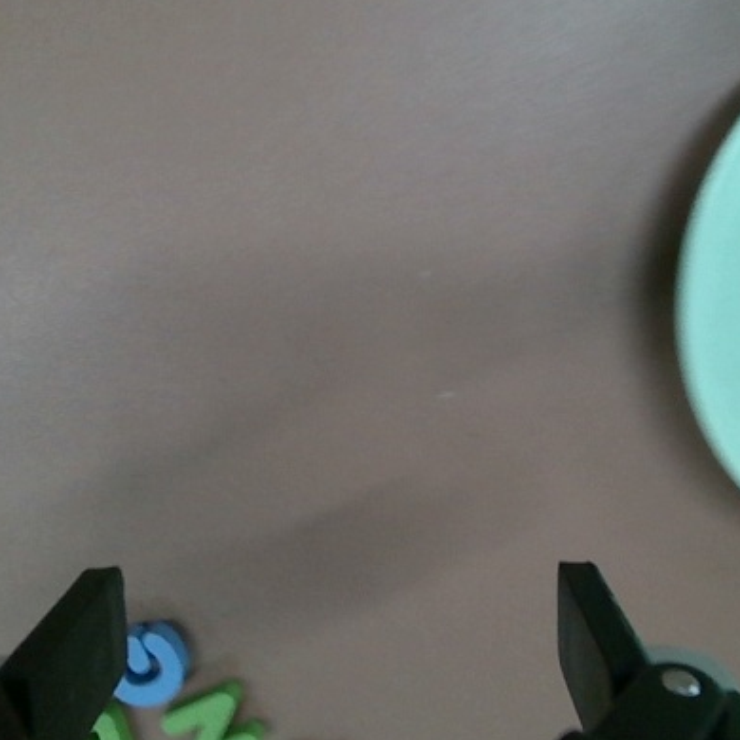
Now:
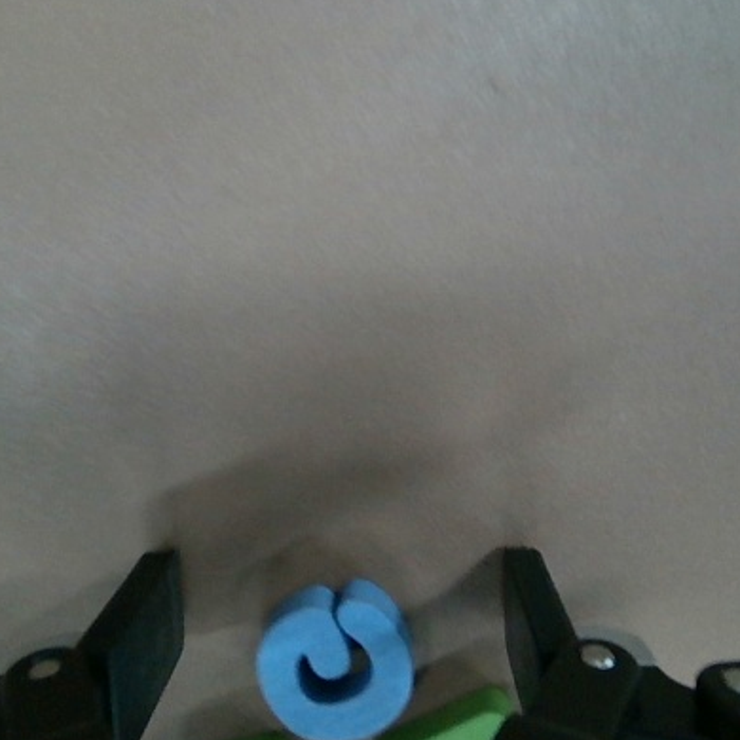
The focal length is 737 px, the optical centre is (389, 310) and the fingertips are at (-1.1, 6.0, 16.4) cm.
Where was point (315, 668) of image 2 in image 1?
[131, 667]
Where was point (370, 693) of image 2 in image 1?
[160, 681]
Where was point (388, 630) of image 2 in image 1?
[168, 649]
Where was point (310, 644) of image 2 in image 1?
[128, 654]
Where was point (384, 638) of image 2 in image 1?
[166, 653]
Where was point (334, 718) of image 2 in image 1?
[142, 693]
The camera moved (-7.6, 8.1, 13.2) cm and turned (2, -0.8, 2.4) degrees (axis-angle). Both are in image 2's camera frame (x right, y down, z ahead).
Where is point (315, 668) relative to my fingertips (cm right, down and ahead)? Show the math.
Same point in image 1: (131, 667)
Lens distortion: small
Without the rotation = (131, 667) rotated by (-2, 0.8, -2.4) degrees = (154, 708)
Disparity in x = 154 - 315 = -161 px
Pixels from centre = 154 - 389 = -235 px
Depth = (focal length × move right - pixels from centre × move ahead) / disparity = (737 × (-7.6) - (-235) × 13.2) / (-161) = (-5601.2 - (-3102)) / (-161) = -2499.2 / (-161) = 15.5 cm
Right of the camera = (x - centre x) × depth / focal length = (315 - 389) × 15.5 / 737 = -1.6 cm
Down from the camera = (y - centre y) × depth / focal length = (668 - 310) × 15.5 / 737 = 7.5 cm
From the fingertips = (right, down, depth) - fingertips = (-1.6, 7.5, 15.5) - (-1.1, 6.0, 16.4) = (-0.5, 1.5, -0.9) cm
Between the fingers? maybe
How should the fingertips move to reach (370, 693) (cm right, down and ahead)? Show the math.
Same point in image 1: (160, 681)
Lens distortion: small
Without the rotation = (160, 681) rotated by (-2, 0.8, -2.4) degrees = (184, 721)
Disparity in x = 184 - 370 = -186 px
Pixels from centre = 184 - 389 = -205 px
Depth = (focal length × move right - pixels from centre × move ahead) / disparity = (737 × (-7.6) - (-205) × 13.2) / (-186) = (-5601.2 - (-2706)) / (-186) = -2895.2 / (-186) = 15.6 cm
Right of the camera = (x - centre x) × depth / focal length = (370 - 389) × 15.6 / 737 = -0.4 cm
Down from the camera = (y - centre y) × depth / focal length = (693 - 310) × 15.6 / 737 = 8.1 cm
From the fingertips = (right, down, depth) - fingertips = (-0.4, 8.1, 15.6) - (-1.1, 6.0, 16.4) = (0.7, 2.1, -0.8) cm
Between the fingers? no
